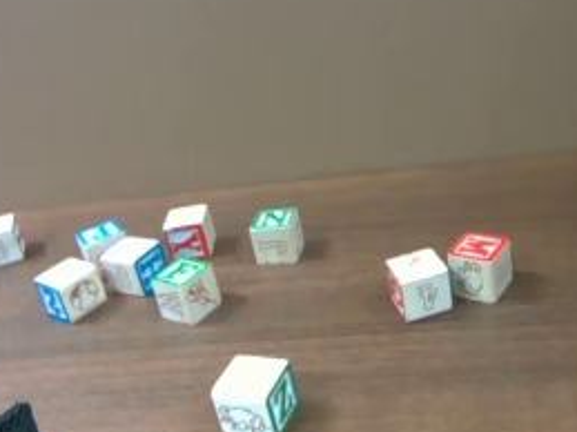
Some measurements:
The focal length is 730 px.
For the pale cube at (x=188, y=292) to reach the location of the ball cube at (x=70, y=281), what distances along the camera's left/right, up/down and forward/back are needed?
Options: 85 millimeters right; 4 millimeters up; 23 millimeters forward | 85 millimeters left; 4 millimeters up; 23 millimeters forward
85 millimeters left; 4 millimeters up; 23 millimeters forward
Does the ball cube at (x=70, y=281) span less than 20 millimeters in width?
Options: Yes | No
No
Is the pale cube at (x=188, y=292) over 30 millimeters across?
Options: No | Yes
Yes
